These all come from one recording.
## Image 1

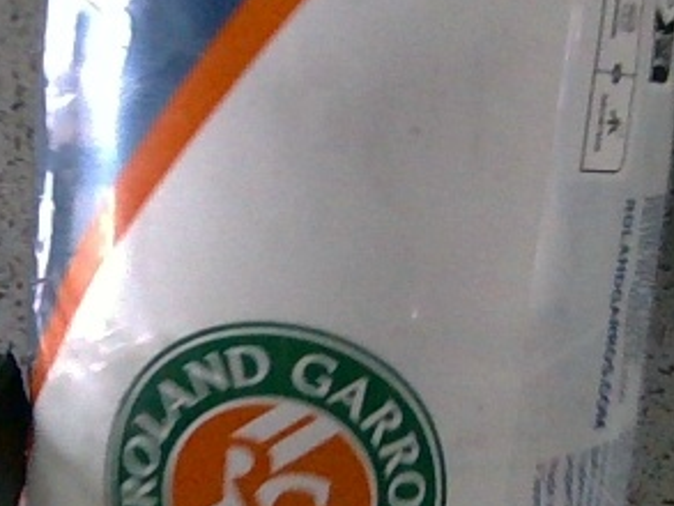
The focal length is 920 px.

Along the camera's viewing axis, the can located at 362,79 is 7.5 cm out.
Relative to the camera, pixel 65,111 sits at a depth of 8.3 cm.
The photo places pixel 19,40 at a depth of 16.6 cm.
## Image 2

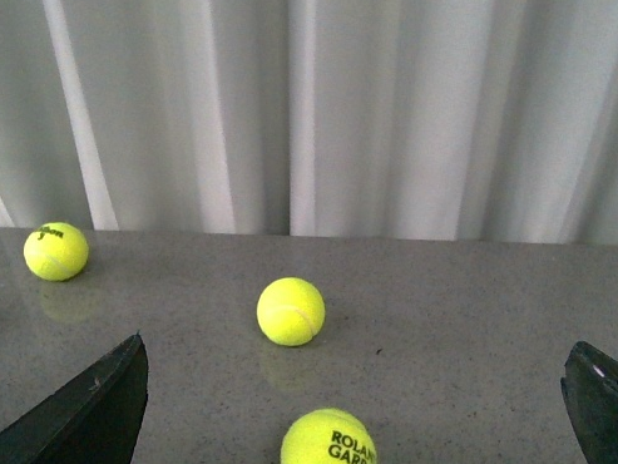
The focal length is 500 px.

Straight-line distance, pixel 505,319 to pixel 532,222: 21.1 cm.
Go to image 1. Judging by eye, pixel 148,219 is 8.0 cm from the camera.
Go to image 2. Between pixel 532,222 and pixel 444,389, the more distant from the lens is pixel 532,222.
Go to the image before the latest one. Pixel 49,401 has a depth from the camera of 8.7 cm.
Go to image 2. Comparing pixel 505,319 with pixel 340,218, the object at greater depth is pixel 340,218.
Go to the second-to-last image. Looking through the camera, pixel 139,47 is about 7.8 cm away.
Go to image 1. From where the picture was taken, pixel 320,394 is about 7.9 cm away.
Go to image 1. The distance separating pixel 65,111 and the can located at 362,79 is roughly 2.8 cm.
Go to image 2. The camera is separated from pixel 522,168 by 68.2 cm.
